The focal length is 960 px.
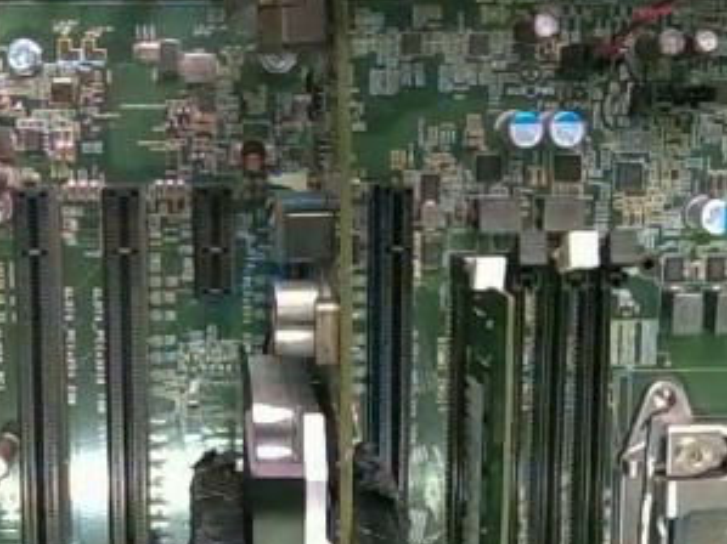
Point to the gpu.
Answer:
(290, 457)

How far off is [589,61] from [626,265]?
0.149 feet

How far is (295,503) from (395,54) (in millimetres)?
124

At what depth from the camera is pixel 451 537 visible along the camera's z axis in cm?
24.0

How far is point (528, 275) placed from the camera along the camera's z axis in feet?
0.72

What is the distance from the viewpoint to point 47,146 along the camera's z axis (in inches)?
8.39

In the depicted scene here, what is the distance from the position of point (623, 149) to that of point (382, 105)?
58 millimetres

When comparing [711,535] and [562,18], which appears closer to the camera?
[562,18]

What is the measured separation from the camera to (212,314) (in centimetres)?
22.5

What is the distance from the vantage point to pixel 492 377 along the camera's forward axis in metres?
0.23

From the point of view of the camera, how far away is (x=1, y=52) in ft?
0.68

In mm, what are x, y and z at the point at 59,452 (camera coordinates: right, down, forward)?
(-72, 43, 224)

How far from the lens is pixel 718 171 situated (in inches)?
9.34

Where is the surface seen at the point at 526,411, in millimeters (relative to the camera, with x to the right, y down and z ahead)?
(38, 33, 237)

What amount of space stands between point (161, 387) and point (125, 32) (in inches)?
3.29

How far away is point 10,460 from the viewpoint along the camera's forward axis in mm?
219

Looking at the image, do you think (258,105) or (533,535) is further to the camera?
(533,535)
